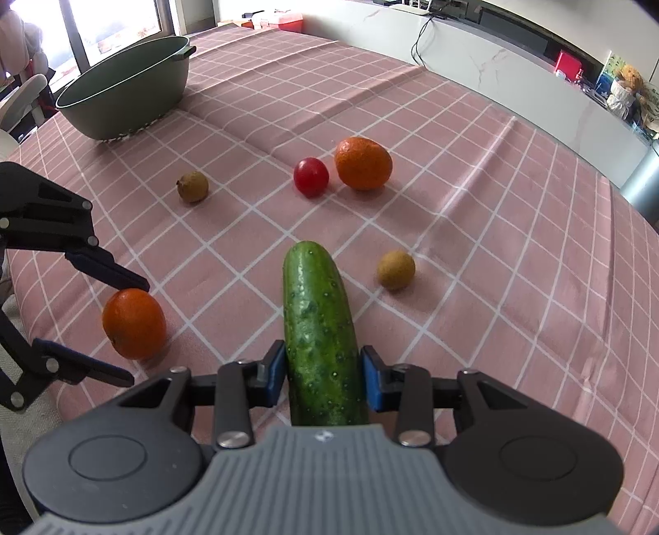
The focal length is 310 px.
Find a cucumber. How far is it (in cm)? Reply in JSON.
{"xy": [325, 377], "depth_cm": 11.9}
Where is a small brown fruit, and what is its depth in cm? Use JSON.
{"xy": [193, 184], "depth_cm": 22.3}
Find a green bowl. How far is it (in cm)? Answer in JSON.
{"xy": [129, 89], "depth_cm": 23.4}
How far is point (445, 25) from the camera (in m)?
1.036
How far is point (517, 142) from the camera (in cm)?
31.1
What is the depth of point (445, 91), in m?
0.362
